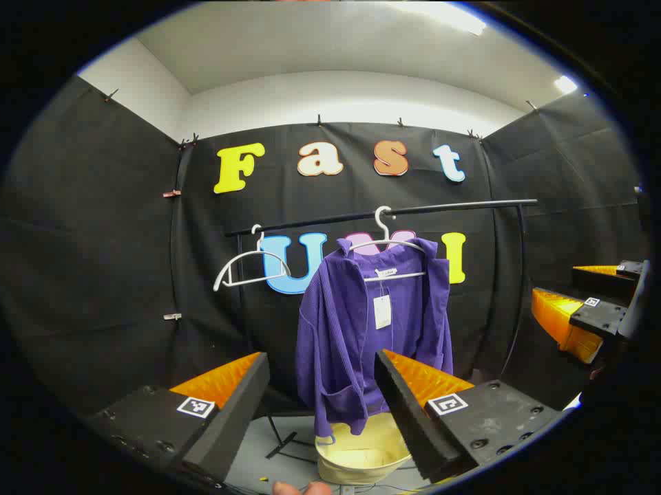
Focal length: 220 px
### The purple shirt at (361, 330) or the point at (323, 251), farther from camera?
the point at (323, 251)

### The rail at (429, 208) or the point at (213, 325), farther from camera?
the point at (213, 325)

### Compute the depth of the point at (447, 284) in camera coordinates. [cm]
48.3 cm

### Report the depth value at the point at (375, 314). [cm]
52.8 cm

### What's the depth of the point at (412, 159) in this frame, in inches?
41.9 in

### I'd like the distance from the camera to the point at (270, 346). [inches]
37.3 in

